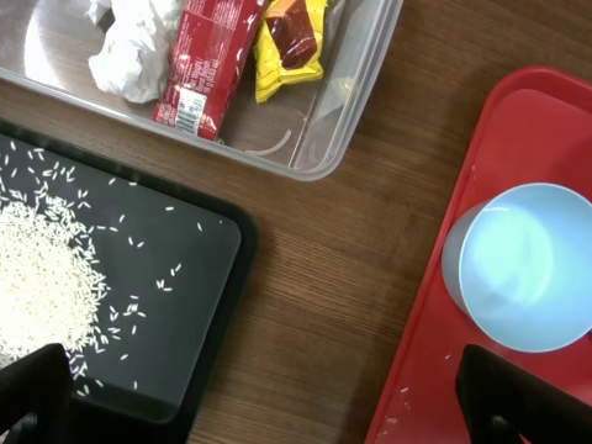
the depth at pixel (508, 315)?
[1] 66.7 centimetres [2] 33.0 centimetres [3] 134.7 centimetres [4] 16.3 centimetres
2
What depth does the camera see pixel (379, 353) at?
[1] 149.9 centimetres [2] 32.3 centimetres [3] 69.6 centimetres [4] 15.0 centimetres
2
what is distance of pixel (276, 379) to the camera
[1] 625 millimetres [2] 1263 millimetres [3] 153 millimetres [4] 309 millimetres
4
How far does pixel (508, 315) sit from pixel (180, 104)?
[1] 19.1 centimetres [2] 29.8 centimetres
2
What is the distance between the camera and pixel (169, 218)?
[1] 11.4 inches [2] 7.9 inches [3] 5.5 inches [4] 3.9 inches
1
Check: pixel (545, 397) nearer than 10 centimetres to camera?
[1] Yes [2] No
1
